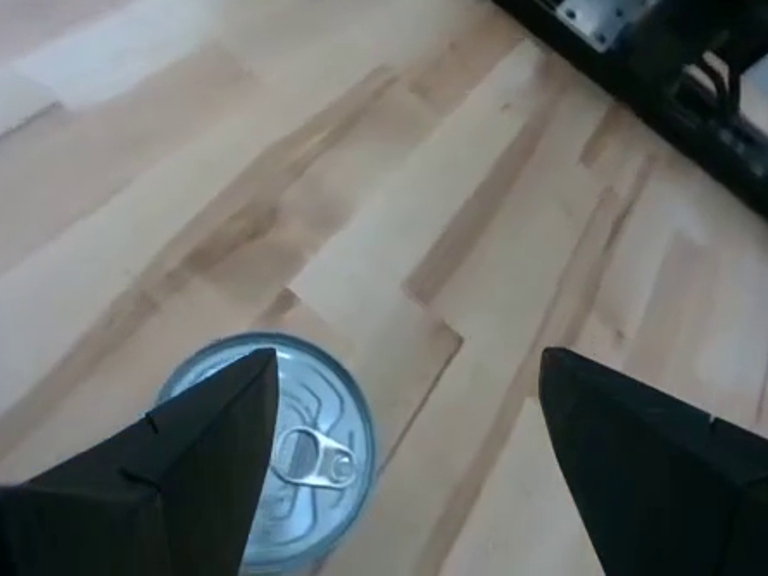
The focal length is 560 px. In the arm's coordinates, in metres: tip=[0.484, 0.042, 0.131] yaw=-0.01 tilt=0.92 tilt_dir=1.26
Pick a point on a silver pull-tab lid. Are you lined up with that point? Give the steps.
Silver pull-tab lid: pixel (311, 461)
Going straight down, the gripper lands at: (262, 479)
Gap right in the image: about 0.012 m
Gap up in the image: about 0.003 m
Image right, in the arm's axes = (cos(yaw), sin(yaw)) = (cos(-0.01), sin(-0.01)) = (1.000, -0.010)
Image up, in the arm's axes = (-sin(yaw), cos(yaw)) = (0.010, 1.000)
Move = gap right * image right + gap up * image up = 0.012 * (1.000, -0.010) + 0.003 * (0.010, 1.000) = (0.012, 0.003) m
Target = tip + move = (0.484, 0.042) + (0.012, 0.003) = (0.496, 0.045) m
Distance to move = sqrt(0.012^2 + 0.003^2) = 0.012 m
Lined up (within 0.02 m)? 0.012 < 0.02, so yes
